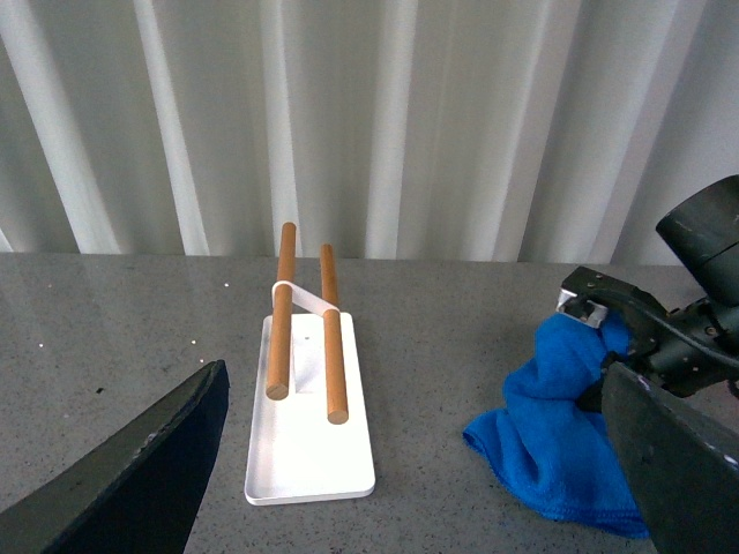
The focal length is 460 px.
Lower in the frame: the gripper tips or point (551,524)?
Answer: point (551,524)
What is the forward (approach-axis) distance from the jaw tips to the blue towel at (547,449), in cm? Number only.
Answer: 15.7
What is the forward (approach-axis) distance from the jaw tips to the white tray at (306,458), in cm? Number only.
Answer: 19.9
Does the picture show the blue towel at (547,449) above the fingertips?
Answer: no
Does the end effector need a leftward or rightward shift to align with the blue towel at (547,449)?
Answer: right
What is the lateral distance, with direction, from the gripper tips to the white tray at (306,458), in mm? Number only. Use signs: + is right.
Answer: -64
